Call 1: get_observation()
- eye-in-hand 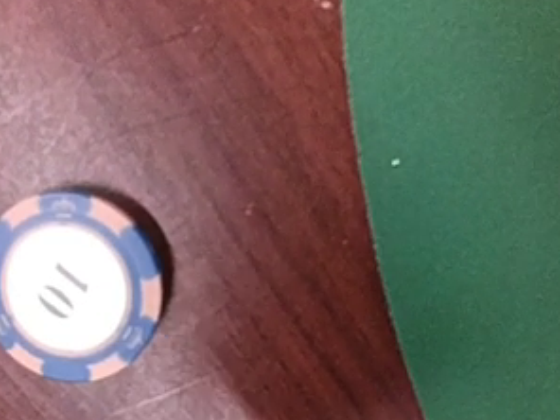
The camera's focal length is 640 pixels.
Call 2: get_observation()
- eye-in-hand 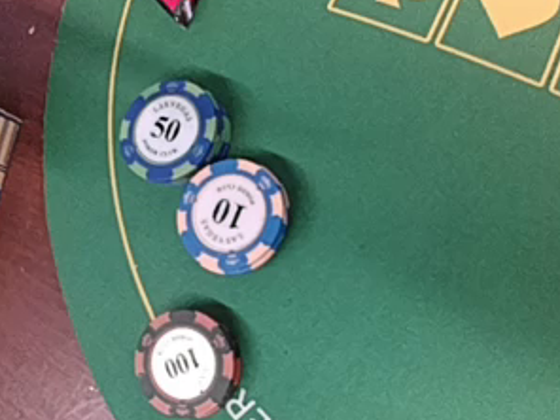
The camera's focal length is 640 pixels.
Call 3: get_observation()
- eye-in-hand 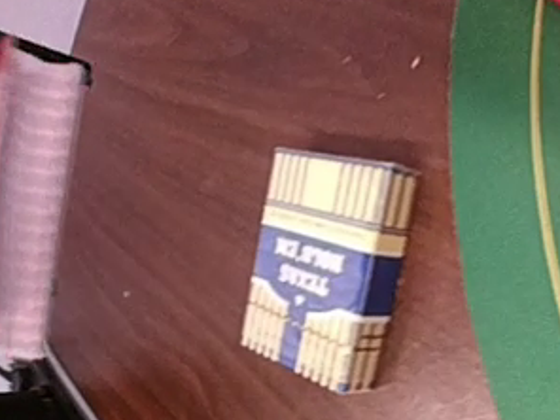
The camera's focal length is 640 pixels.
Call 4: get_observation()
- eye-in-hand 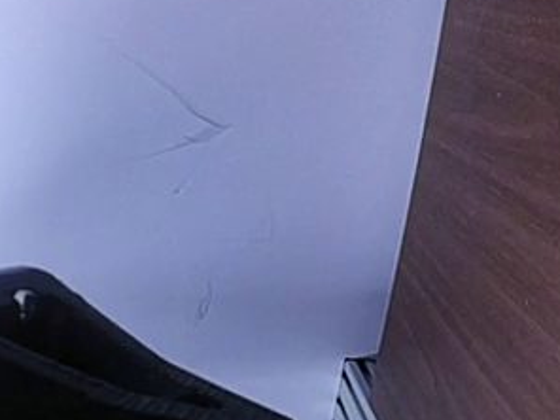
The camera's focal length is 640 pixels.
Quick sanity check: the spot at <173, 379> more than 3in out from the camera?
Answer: Yes.
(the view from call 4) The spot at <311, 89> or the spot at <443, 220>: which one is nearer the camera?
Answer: That would be the spot at <443, 220>.
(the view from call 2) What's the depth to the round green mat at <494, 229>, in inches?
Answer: Estimated at 8.4in.
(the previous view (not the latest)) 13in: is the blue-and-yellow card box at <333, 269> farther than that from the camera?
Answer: No.
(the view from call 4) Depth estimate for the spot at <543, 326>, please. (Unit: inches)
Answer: Approximately 11.6in.
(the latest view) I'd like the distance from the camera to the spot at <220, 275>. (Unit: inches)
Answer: The depth is 21.3in.
